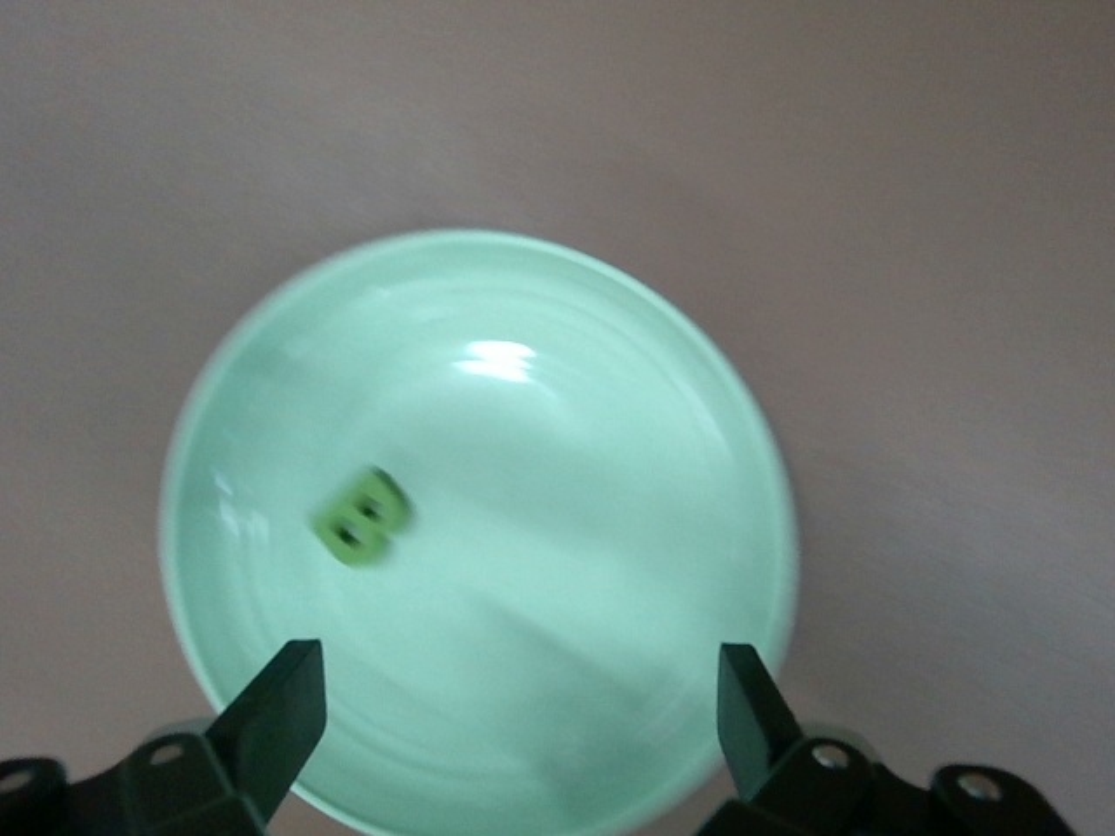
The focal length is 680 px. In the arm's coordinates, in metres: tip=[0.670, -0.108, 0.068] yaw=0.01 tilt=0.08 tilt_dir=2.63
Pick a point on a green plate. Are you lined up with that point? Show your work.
Green plate: pixel (589, 530)
Where the gripper would land: (547, 597)
Error right in the picture: about 0.015 m
Error up in the picture: about 0.023 m
Picture right, in the arm's axes = (cos(yaw), sin(yaw)) = (cos(0.01), sin(0.01)) = (1.000, 0.010)
Picture up, in the arm's axes = (-sin(yaw), cos(yaw)) = (-0.010, 1.000)
Move = error right * picture right + error up * picture up = 0.015 * (1.000, 0.010) + 0.023 * (-0.010, 1.000) = (0.015, 0.023) m
Target = tip + move = (0.670, -0.108) + (0.015, 0.023) = (0.685, -0.085) m
Distance to move = sqrt(0.015^2 + 0.023^2) = 0.027 m
Lined up (within 0.02 m)? 0.027 >= 0.02, so no
